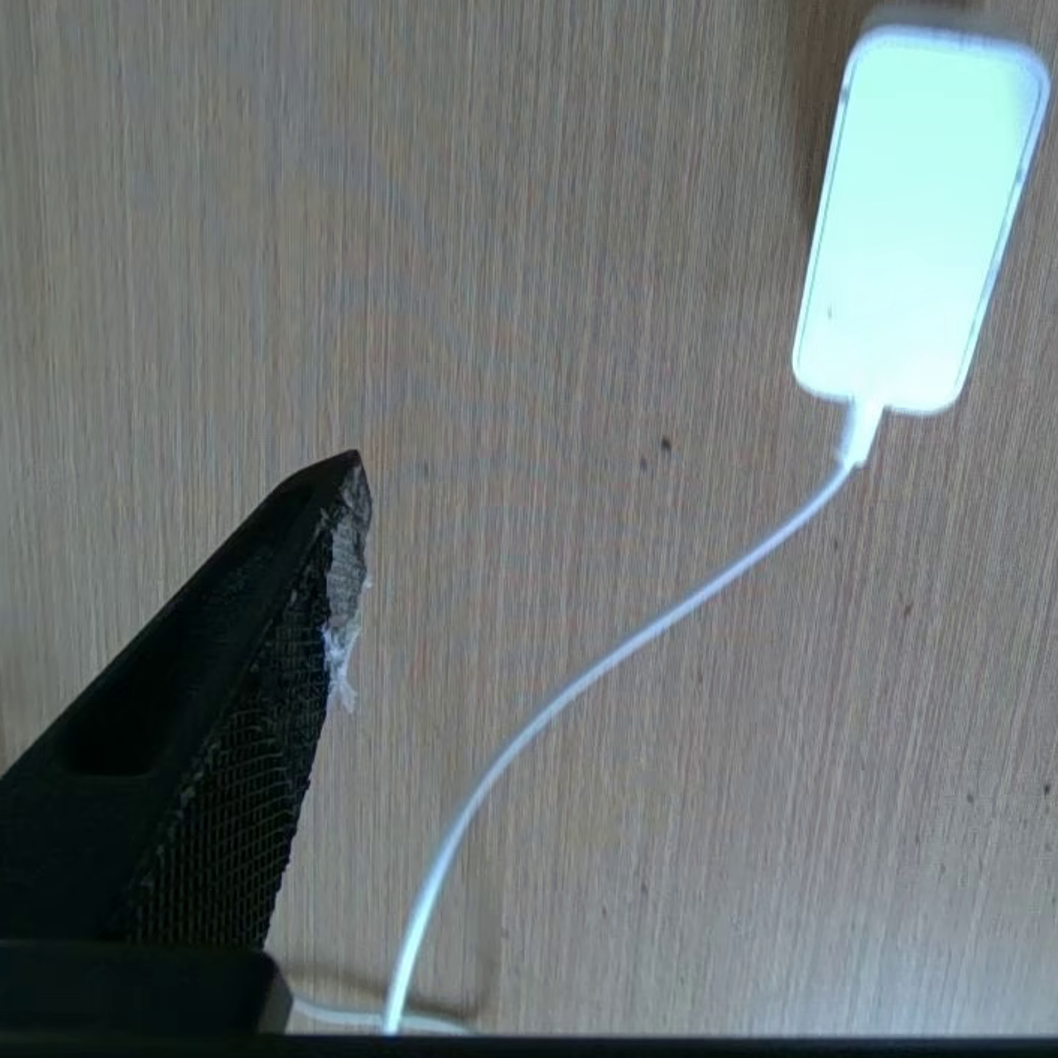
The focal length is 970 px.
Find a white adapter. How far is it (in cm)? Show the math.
Pixel: (946, 86)
Edges: (824, 188), (1005, 235)
Size in pixels = √((1005 − 824)² + (235 − 188)²) = 187 px
Actual size ≈ 2.8 cm
Distance from the camera = focal length × actual size ÷ size in pixels = 970 × 2.8 ÷ 187 = 14.5 cm
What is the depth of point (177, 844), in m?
0.076
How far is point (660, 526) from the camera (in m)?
0.216
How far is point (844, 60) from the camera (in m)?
0.187
